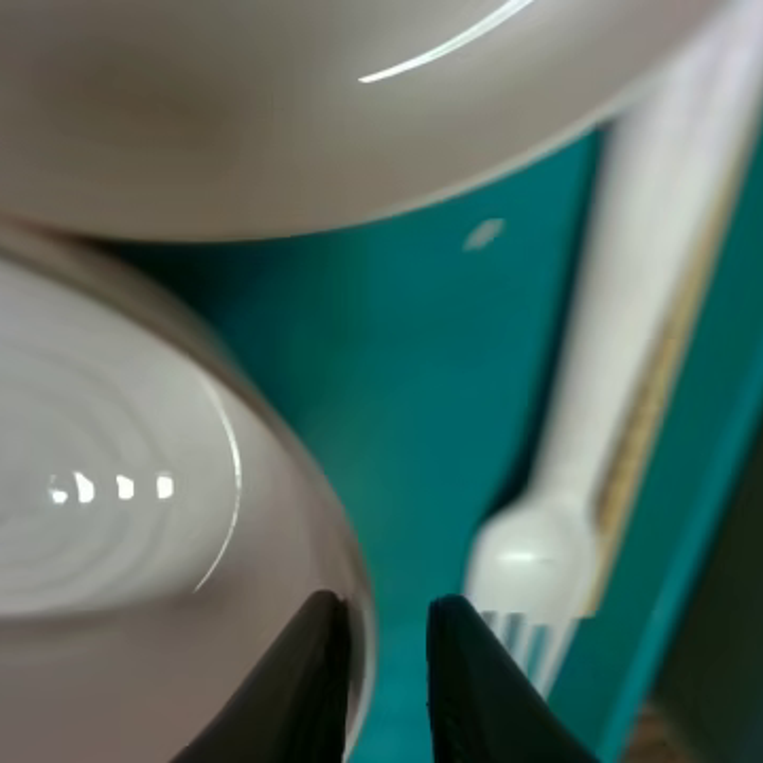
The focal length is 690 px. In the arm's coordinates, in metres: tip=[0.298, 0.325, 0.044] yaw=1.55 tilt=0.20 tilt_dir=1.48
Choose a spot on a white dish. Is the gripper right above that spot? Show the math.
White dish: at (183, 119)
Where the gripper would land: (342, 465)
Error right in the picture ≈ -0.022 m
Error up in the picture ≈ 0.063 m
Picture right, in the arm's axes = (cos(yaw), sin(yaw)) = (cos(1.55), sin(1.55)) = (0.021, 1.000)
Picture up, in the arm's axes = (-sin(yaw), cos(yaw)) = (-1.000, 0.021)
Move = error right × picture right + error up × picture up = -0.022 × (0.021, 1.000) + 0.063 × (-1.000, 0.021) = (-0.063, -0.021) m
Goal = tip + move = (0.298, 0.325) + (-0.063, -0.021) = (0.235, 0.304) m
Length of the move = √((-0.063)² + (-0.021)²) = 0.066 m
Lined up (within 0.02 m)? 0.066 ≥ 0.02, so no
